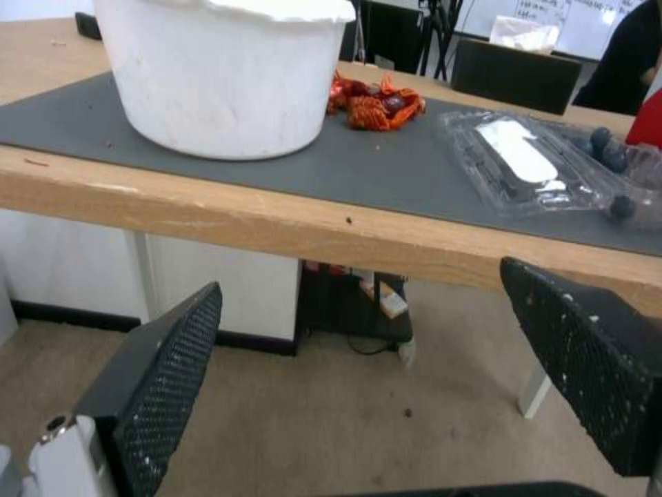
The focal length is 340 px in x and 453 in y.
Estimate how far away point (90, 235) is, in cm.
99.9
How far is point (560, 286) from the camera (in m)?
0.09
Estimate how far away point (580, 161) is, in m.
0.31
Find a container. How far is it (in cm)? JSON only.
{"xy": [221, 78], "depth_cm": 23.2}
